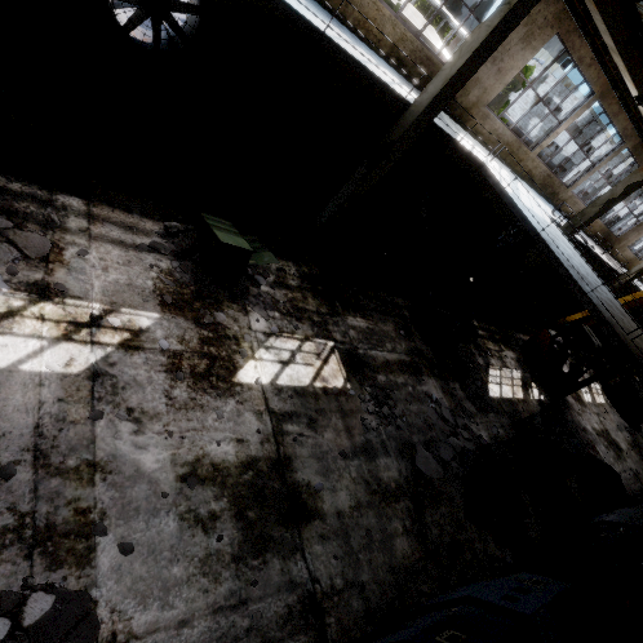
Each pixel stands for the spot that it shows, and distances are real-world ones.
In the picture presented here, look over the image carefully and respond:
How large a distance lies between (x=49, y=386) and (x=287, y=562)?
3.94m

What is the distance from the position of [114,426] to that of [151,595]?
6.73 feet

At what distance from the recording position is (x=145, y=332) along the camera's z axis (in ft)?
21.5

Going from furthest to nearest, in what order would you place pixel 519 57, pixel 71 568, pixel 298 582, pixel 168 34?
pixel 519 57
pixel 168 34
pixel 298 582
pixel 71 568

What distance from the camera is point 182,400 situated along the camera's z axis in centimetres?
623

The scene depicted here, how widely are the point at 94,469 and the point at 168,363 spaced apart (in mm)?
1910

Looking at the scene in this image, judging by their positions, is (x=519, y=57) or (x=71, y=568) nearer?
(x=71, y=568)

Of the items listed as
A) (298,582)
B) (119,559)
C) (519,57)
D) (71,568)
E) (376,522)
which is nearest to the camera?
(71,568)

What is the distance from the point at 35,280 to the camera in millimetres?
5924

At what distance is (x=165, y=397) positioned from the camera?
6.10 metres

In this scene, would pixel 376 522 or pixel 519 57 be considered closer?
pixel 376 522

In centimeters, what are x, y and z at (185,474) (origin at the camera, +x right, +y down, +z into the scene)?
(-186, 209, 560)

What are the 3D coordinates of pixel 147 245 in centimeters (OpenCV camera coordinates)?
(-320, -138, 764)

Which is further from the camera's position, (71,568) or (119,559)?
(119,559)

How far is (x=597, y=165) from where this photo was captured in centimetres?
1845

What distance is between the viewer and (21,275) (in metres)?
5.84

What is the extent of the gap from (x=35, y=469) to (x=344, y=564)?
175 inches

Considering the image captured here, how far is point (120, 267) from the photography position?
22.9ft

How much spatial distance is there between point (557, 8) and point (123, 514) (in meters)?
16.2

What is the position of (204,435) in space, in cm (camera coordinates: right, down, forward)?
(-174, 171, 612)

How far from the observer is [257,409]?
276 inches

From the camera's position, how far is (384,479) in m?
7.90

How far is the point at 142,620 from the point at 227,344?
4.17m
